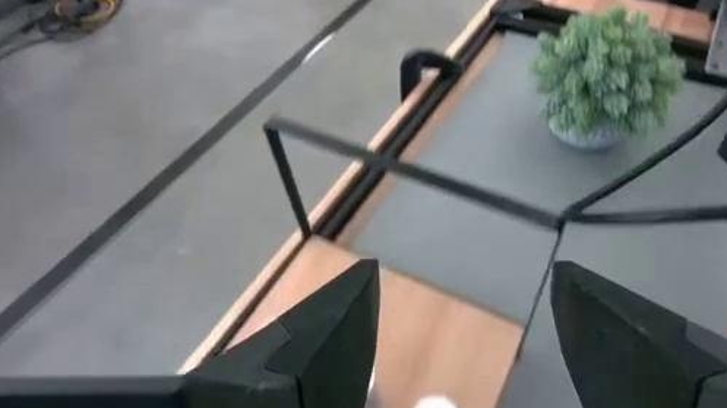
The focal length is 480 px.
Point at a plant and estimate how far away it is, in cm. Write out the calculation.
Pixel: (606, 68)
Opposite edges: (533, 70), (682, 70)
Apparent span = 682 - 533 = 149 px
Actual span ~ 13.7 cm
Depth = focal length * actual span / apparent span = 480 * 13.7 / 149 = 44.1 cm
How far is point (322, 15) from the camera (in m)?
2.252
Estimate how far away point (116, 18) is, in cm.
230.9
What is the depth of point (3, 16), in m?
2.359
